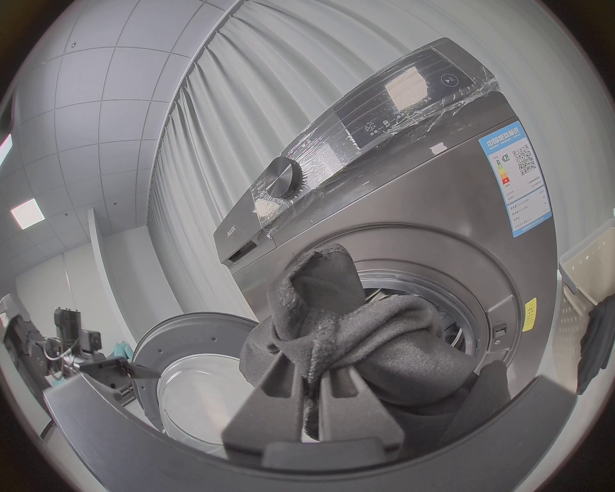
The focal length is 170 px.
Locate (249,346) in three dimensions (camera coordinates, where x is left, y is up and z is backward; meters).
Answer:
(0.042, -0.073, -0.107)

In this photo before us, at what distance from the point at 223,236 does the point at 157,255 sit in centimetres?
423.7

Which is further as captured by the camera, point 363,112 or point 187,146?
point 187,146

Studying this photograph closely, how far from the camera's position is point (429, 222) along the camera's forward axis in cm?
15.7

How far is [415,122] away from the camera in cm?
12.3

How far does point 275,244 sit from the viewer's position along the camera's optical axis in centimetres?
28.4

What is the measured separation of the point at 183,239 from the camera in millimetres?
1773

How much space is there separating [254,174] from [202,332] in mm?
898

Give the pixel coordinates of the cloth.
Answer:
(347, 327)

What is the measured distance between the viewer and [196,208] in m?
1.377

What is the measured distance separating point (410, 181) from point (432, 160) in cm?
3.2

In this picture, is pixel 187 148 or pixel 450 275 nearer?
pixel 450 275

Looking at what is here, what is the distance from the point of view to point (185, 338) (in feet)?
0.875

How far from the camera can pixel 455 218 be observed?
0.459ft

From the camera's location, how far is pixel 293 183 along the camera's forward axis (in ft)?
0.689

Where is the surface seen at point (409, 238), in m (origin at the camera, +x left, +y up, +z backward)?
(-0.121, 0.009, -0.180)

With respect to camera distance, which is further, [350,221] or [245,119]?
[245,119]

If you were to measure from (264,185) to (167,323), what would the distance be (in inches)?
13.65
